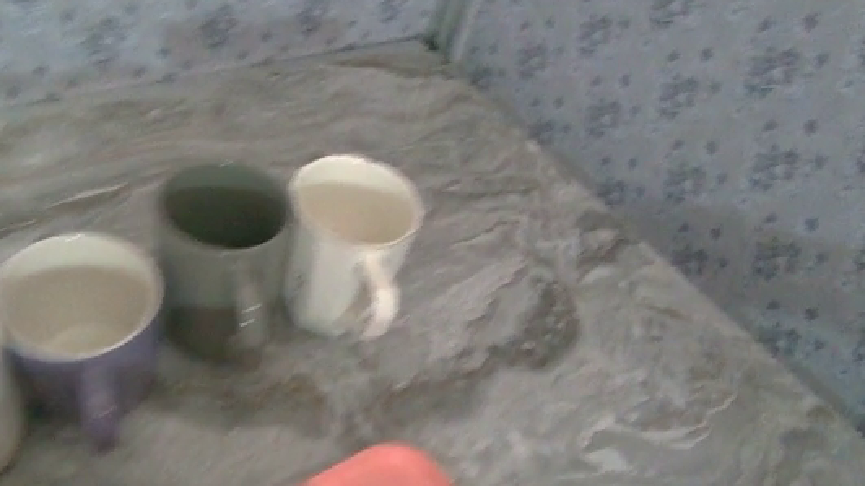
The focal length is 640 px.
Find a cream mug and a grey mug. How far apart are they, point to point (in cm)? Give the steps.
Cream mug: pixel (355, 207), depth ≈ 43.6 cm
Grey mug: pixel (225, 215), depth ≈ 40.6 cm
Offset in the image plane ≈ 8.3 cm
Depth offset = 43.6 - 40.6 = 3.0 cm
Straight-line distance = √(offset in the image plane² + depth offset²) = √(8.3² + 3.0²) = 8.8 cm
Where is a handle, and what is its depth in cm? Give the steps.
Pixel: (99, 402)
Edge pixels: (92, 367), (106, 449)
Span in the image = √((106 - 92)² + (449 - 367)²) = 83 px
Physical span ≈ 4.4 cm
Distance = focal length × physical span / span in the image = 640 × 4.4 / 83 = 33.9 cm
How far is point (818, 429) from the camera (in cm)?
52.6
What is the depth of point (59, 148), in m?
0.531
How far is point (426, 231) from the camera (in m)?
0.569
